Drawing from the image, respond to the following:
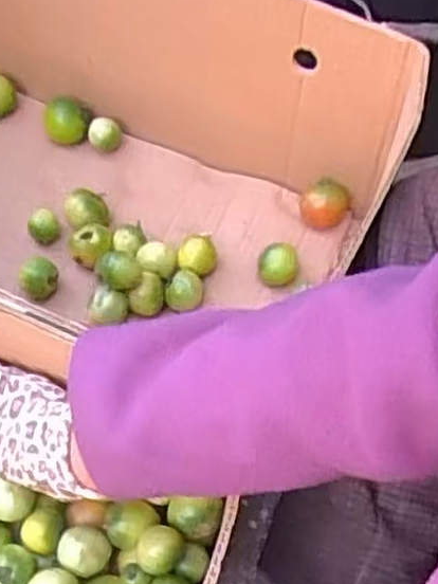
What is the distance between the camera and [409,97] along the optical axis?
0.66 metres

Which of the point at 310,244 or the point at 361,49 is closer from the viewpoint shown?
the point at 361,49

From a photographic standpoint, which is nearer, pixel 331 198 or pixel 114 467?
pixel 114 467

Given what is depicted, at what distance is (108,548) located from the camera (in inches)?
21.22

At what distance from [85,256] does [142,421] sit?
37.9 cm

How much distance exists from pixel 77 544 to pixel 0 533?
80 mm

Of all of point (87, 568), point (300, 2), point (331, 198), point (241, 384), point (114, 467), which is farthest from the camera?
point (331, 198)

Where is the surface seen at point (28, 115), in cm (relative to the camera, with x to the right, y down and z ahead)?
(-20.8, -18.9, 84.5)

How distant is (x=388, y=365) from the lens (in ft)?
0.97

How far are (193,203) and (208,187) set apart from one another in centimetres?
2.3

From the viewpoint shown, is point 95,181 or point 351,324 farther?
point 95,181

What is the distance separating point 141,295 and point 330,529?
0.982ft

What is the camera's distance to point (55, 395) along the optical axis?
0.50 metres

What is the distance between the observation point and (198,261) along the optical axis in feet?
2.41

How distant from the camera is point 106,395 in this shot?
392 mm

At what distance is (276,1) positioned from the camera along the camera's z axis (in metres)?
0.67

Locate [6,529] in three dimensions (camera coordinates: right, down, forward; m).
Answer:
(-0.167, 0.186, 0.575)

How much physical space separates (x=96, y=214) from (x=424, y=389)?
1.690ft

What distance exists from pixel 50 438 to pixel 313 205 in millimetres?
393

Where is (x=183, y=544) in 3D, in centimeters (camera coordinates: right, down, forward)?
(-2.5, 18.3, 53.6)

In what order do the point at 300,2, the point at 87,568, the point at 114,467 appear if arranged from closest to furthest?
1. the point at 114,467
2. the point at 87,568
3. the point at 300,2

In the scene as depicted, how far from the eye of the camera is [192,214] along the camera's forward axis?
2.598 ft

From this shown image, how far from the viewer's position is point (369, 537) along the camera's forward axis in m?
0.50
